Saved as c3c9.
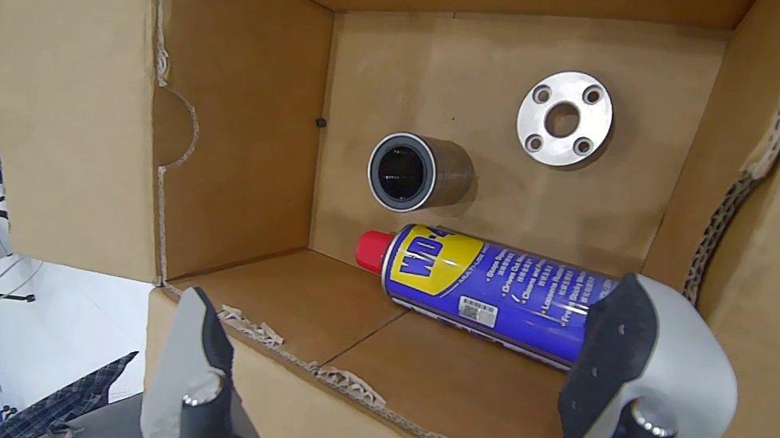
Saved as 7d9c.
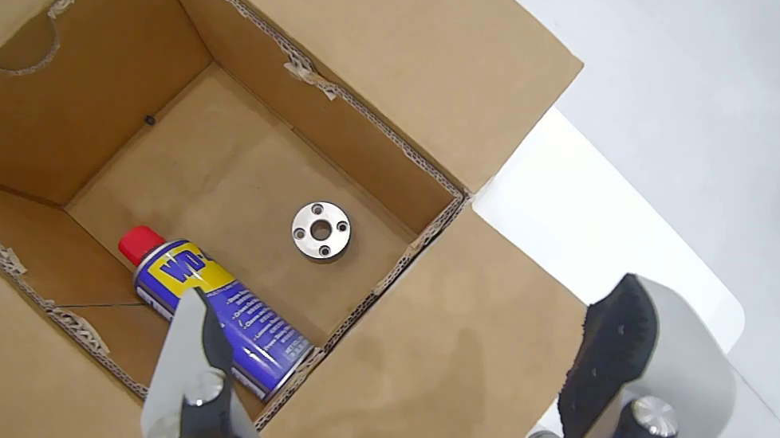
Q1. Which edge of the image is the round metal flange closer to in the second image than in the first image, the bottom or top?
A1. Bottom

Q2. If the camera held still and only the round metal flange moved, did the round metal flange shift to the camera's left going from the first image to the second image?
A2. Yes

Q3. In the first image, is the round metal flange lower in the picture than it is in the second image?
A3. No

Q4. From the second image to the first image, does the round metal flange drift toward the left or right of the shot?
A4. Right

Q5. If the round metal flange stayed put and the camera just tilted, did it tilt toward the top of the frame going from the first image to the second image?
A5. Yes

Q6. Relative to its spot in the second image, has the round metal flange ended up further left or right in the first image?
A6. Right

